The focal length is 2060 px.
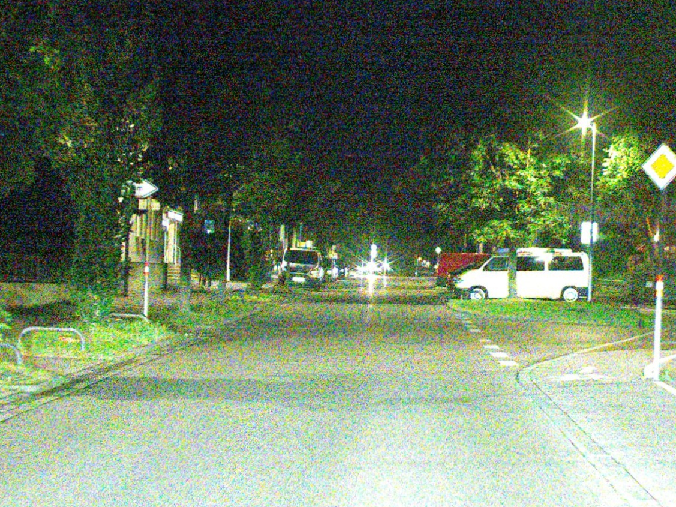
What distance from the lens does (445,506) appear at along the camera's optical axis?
507 inches

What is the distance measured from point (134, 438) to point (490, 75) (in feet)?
181

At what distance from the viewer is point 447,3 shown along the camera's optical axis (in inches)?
2786

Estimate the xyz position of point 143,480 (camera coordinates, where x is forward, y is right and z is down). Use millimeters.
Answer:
(14263, -1346, 1560)

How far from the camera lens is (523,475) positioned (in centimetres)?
1470

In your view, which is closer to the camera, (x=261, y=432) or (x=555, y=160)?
(x=261, y=432)

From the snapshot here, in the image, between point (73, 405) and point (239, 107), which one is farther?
point (239, 107)

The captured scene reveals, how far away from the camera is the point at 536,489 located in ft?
45.9

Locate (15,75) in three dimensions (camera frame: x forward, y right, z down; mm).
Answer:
(23412, -3631, -1994)

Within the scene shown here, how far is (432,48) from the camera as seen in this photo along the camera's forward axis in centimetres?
7225

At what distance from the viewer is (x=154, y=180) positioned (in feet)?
127

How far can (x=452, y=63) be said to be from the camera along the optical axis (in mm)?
71172

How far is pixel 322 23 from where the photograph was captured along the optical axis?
1901 inches

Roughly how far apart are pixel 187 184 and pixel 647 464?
33.1 meters

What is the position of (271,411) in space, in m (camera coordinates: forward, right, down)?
(20.79, -0.67, 1.59)

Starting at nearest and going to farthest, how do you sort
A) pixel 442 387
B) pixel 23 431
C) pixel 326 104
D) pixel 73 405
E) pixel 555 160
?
1. pixel 23 431
2. pixel 73 405
3. pixel 442 387
4. pixel 326 104
5. pixel 555 160

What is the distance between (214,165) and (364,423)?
95.4 feet

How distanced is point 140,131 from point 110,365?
6564 millimetres

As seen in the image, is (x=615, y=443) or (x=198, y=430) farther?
(x=198, y=430)

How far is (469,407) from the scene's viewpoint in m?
21.2

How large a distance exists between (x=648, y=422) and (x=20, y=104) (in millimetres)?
8616

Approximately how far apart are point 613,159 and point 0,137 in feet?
162

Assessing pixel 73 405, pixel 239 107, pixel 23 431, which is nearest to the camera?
pixel 23 431
